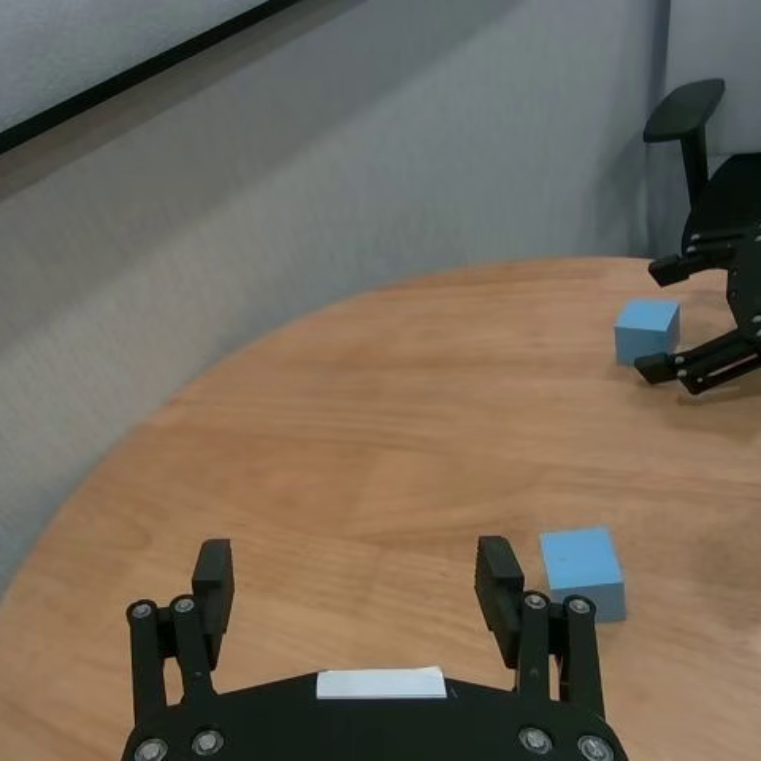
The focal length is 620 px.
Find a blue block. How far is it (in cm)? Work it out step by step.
Pixel: (581, 558)
Edge pixels: (549, 580), (622, 572)
Apparent size = √((622 − 549)² + (580 − 572)²) = 73 px
Actual size ≈ 3.0 cm
Depth = focal length × actual size ÷ apparent size = 620 × 3.0 ÷ 73 = 25.5 cm
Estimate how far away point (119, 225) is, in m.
0.50
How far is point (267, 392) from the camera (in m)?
0.52
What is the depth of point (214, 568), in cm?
15.9
